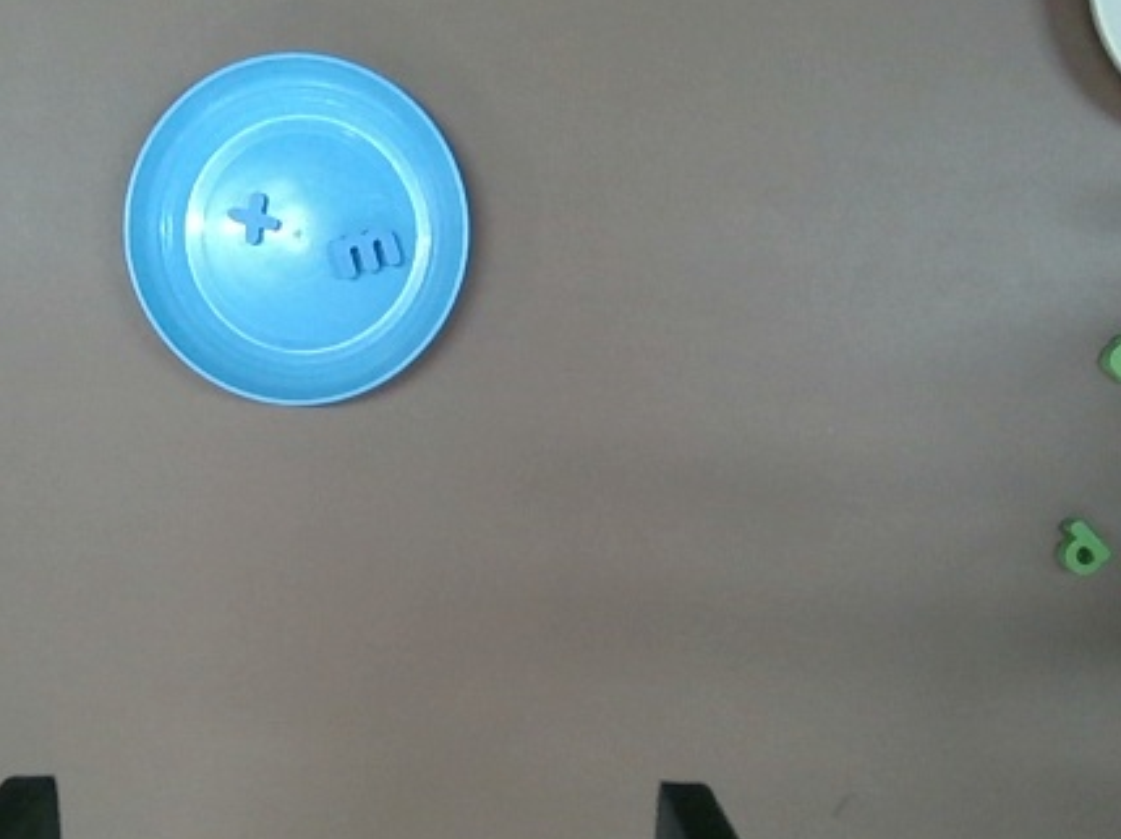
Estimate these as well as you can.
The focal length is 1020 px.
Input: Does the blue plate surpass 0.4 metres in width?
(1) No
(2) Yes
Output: (1)
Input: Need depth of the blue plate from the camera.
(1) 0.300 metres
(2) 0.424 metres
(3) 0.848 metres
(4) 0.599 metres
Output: (4)
